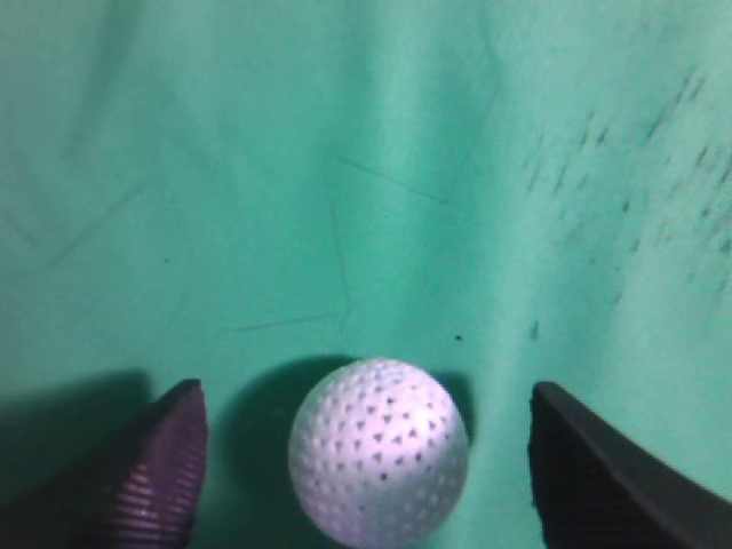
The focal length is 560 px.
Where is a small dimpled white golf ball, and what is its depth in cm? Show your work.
Position in the image: (380, 437)
Edges: (289, 453), (467, 453)
Span in the image = 467 - 289 = 178 px
True span ≈ 3.9 cm
Depth = focal length × true span / span in the image = 560 × 3.9 / 178 = 12.3 cm
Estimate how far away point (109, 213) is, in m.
0.144
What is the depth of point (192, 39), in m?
0.143
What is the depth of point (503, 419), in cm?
15.5
